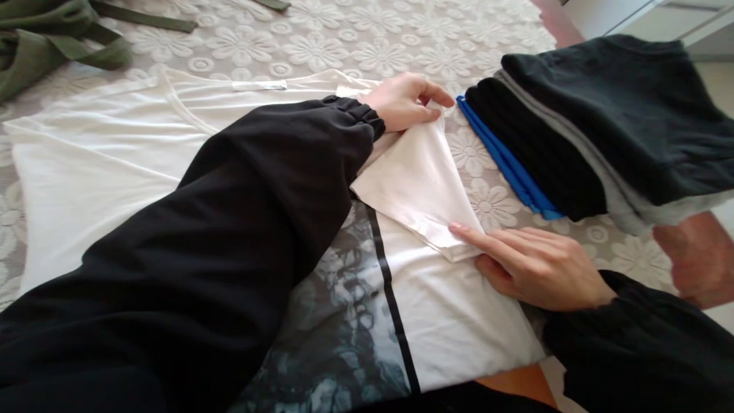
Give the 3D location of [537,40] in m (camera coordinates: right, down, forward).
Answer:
(0.301, -0.394, 0.435)

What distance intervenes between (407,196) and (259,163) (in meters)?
0.172

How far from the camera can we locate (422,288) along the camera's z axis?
272 mm

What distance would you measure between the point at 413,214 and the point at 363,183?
73 millimetres

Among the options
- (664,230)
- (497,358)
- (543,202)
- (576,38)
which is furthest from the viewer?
(576,38)

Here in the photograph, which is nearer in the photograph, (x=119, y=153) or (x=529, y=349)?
(x=119, y=153)

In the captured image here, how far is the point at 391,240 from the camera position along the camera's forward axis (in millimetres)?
279

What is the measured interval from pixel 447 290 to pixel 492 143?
9.94 inches

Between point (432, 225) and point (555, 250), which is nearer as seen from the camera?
point (555, 250)

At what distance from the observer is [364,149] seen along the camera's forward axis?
219mm

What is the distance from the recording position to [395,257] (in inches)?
10.72

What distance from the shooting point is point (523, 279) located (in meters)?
0.244

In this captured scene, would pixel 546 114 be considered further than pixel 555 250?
Yes

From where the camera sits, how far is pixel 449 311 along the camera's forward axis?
0.273 meters

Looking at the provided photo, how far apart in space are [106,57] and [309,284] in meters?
0.405

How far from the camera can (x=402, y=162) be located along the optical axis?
11.66 inches

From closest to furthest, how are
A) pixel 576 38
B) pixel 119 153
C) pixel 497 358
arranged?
1. pixel 119 153
2. pixel 497 358
3. pixel 576 38

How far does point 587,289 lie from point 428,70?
0.400 m

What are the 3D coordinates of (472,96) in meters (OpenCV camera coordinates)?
(0.142, -0.199, 0.331)

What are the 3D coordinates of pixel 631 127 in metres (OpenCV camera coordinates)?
(0.264, -0.106, 0.261)

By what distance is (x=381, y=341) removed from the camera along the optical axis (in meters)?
0.252

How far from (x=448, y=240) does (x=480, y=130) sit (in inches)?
8.16

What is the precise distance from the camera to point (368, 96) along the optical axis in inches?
9.99
